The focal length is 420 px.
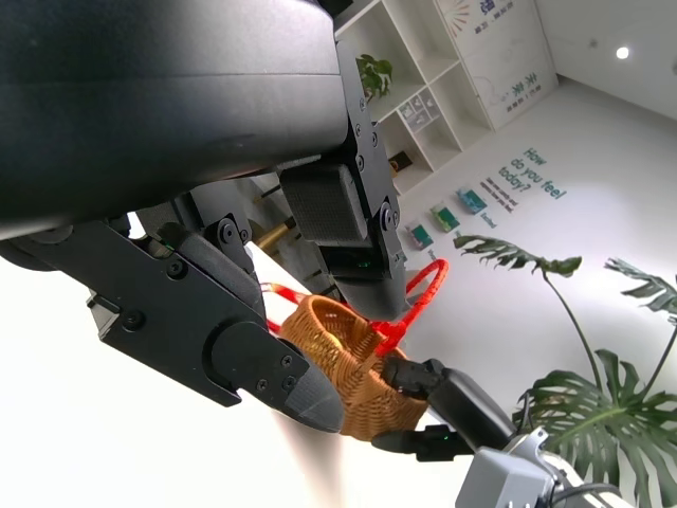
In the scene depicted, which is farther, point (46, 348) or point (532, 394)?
point (532, 394)

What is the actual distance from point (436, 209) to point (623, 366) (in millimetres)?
2045

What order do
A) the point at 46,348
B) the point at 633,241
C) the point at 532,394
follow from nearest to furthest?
the point at 46,348
the point at 532,394
the point at 633,241

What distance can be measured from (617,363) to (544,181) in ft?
6.030

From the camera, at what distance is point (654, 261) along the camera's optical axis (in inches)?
92.87

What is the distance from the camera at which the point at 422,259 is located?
317.3cm

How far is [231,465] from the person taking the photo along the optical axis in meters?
0.326

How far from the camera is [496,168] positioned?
323.9 cm

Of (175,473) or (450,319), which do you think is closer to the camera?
(175,473)

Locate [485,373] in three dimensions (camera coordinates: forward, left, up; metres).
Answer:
(2.516, -0.847, -0.720)

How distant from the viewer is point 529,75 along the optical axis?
3.303m

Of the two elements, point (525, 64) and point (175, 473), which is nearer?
point (175, 473)

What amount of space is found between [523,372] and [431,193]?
1609 mm

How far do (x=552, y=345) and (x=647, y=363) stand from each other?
0.452m

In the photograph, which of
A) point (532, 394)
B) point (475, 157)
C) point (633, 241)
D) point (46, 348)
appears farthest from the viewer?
point (475, 157)

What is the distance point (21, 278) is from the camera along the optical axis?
0.274 meters

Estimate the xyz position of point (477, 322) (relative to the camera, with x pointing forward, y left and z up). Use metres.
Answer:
(2.701, -0.859, -0.443)

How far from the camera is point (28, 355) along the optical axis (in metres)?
0.246

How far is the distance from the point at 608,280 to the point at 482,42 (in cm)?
188.7

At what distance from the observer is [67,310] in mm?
285

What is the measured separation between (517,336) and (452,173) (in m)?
1.484

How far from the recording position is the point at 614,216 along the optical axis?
2.600 metres

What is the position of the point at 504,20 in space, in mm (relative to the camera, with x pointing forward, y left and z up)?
(3001, -1153, 1683)
